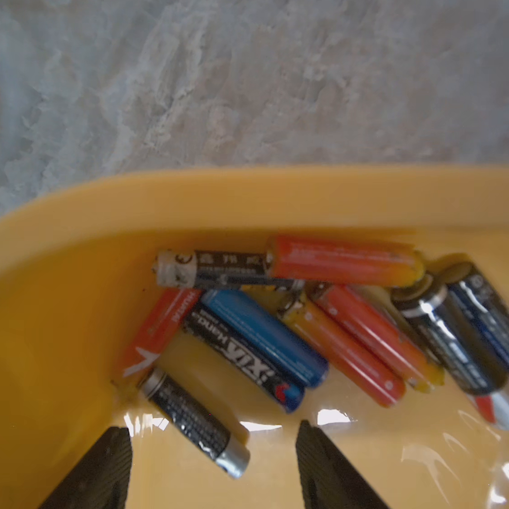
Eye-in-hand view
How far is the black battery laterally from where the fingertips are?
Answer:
0.008 metres left.
